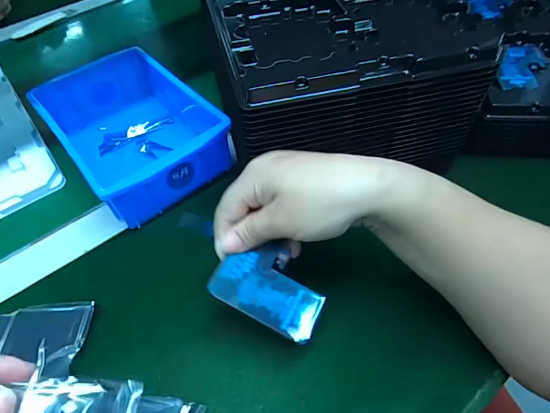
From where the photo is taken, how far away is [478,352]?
0.265 metres

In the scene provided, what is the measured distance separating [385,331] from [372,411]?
0.053 m

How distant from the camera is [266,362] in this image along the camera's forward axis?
0.272 metres

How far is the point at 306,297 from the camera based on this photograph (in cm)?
25.6

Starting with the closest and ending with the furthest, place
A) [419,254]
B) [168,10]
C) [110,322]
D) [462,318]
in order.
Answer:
[419,254], [462,318], [110,322], [168,10]

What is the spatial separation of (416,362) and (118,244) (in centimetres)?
27.0

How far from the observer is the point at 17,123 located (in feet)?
1.459

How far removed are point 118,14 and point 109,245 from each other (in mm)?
450

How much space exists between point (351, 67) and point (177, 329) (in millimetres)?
235

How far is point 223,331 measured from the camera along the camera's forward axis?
0.938 ft

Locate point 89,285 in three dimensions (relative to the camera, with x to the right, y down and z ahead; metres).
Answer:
(-0.161, 0.069, 0.325)

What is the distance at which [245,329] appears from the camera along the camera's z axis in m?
0.285

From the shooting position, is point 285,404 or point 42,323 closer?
point 285,404

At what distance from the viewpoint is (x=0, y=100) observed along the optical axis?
474 mm

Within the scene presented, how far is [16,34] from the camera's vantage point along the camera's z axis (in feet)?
1.954

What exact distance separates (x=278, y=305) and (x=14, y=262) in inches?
10.41

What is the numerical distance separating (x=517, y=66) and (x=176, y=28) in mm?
490

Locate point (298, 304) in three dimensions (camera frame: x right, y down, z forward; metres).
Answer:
(0.016, 0.067, 0.254)

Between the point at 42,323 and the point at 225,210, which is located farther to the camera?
the point at 42,323

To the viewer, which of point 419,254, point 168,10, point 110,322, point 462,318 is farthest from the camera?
point 168,10

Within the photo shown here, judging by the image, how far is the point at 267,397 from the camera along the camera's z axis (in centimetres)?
26.1

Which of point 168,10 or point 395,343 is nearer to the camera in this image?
point 395,343

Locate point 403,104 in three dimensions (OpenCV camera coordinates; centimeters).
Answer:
(10.2, -8.1, 29.6)
